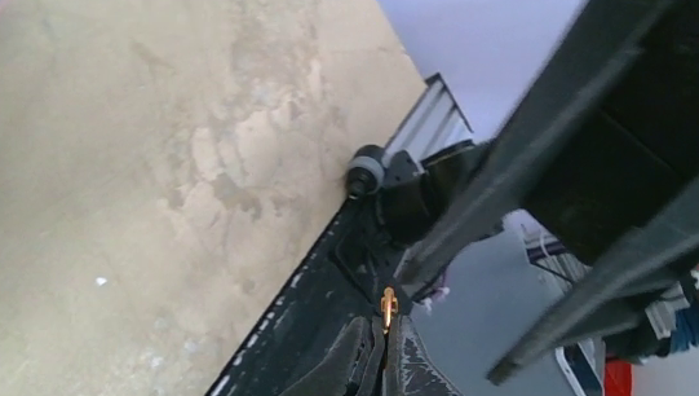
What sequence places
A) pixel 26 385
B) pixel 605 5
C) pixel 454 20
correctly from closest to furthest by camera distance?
pixel 605 5, pixel 26 385, pixel 454 20

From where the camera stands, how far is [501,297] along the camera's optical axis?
72.8 centimetres

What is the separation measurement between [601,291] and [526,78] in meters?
0.638

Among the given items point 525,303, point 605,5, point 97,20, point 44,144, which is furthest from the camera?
point 525,303

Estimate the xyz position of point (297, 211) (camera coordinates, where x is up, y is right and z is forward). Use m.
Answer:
(-0.013, -0.043, 0.492)

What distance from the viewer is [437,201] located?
0.506m

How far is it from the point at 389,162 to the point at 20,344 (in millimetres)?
394

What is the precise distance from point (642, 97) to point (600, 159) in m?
0.025

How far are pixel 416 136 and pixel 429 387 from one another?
0.615 meters

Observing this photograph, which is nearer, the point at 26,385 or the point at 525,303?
the point at 26,385

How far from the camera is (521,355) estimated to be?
14.3 centimetres

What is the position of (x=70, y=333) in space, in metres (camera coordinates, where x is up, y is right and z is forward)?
(-0.075, -0.153, 0.321)

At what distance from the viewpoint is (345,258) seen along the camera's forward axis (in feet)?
1.661

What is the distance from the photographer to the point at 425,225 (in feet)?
1.718

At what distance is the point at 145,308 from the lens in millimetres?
358

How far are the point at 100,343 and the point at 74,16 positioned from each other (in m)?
0.214

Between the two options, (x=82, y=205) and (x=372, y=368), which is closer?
(x=372, y=368)

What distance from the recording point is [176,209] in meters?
0.401

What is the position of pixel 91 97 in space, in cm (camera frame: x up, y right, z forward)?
(6.3, -16.4, 38.1)

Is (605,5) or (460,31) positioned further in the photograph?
(460,31)

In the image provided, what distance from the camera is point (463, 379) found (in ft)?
1.930

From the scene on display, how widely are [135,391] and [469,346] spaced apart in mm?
397

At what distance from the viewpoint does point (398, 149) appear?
2.132ft
